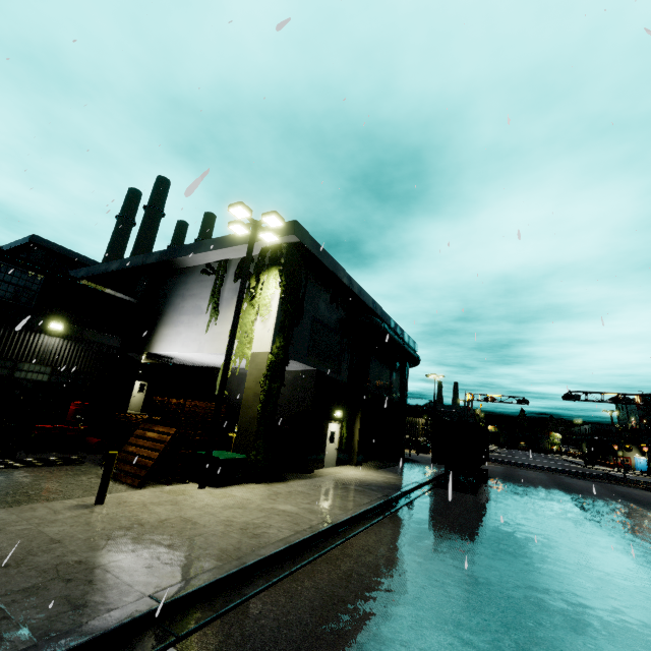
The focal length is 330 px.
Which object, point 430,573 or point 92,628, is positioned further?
point 430,573

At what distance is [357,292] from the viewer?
1955 centimetres

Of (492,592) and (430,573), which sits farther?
(430,573)

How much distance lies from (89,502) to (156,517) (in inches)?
73.6

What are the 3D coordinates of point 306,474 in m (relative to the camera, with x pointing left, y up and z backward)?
(0.89, -7.01, -15.32)

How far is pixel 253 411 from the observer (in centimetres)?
1267

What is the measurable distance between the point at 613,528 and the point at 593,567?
22.9 ft

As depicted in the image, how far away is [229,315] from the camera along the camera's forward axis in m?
15.7

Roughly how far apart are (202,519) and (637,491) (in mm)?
37847

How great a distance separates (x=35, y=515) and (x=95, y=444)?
9052mm

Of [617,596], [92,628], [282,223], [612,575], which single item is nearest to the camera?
[92,628]

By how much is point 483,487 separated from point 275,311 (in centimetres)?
1691

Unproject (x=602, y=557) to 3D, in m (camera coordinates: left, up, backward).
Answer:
(-8.03, -6.73, -9.43)

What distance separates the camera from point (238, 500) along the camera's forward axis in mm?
9617

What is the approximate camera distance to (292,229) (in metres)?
13.9

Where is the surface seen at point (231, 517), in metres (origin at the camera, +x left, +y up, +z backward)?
(2.35, -4.79, -8.13)

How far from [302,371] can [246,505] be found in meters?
8.14

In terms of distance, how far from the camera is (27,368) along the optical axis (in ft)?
46.2

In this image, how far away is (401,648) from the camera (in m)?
4.50

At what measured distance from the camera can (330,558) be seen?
23.2ft

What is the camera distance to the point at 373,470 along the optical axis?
19422 millimetres

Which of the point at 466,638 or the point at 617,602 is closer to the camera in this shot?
the point at 466,638

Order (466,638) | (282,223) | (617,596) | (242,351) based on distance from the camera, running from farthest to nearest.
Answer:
(242,351), (282,223), (617,596), (466,638)
